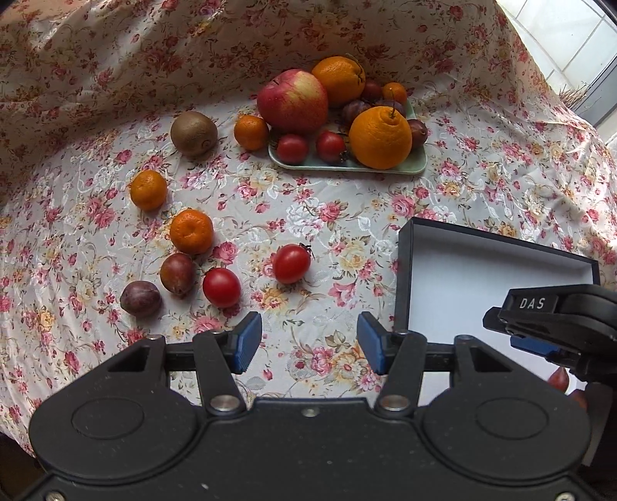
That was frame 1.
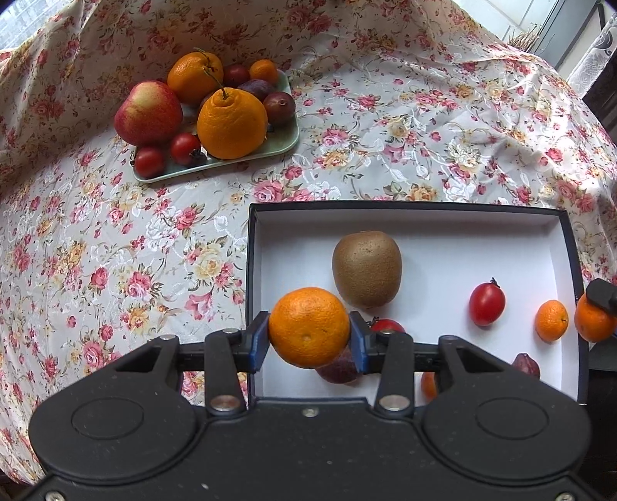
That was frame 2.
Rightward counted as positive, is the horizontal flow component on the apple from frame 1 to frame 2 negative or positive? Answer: Negative
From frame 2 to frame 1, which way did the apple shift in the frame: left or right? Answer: Right
